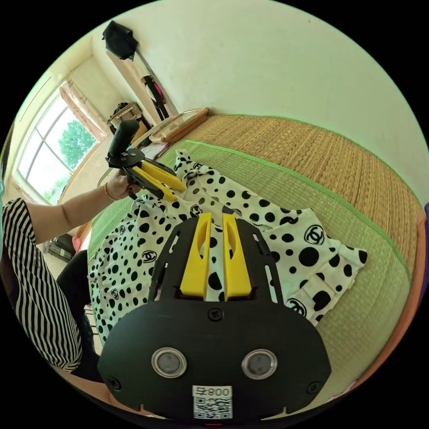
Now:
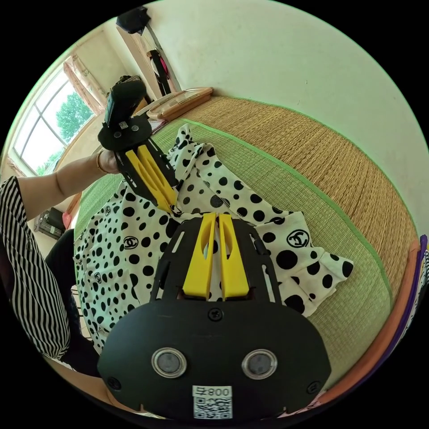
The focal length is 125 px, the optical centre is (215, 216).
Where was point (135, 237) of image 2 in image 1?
[153, 251]
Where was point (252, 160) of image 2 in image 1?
[255, 169]
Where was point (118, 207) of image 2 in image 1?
[132, 226]
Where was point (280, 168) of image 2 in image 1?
[282, 172]
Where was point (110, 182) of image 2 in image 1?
[121, 204]
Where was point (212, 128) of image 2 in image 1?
[214, 146]
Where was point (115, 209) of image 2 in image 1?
[130, 227]
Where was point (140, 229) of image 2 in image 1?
[158, 242]
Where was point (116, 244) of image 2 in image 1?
[133, 260]
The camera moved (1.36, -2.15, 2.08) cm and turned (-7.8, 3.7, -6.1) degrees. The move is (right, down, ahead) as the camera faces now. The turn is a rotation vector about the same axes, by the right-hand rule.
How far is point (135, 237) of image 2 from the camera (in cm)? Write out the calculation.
Same point in image 1: (153, 251)
Lens distortion: too large to triangulate
Depth by eye ≈ 30.1 cm
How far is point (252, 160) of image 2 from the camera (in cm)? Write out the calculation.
Same point in image 1: (255, 169)
Lens distortion: too large to triangulate
Depth by eye ≈ 31.3 cm
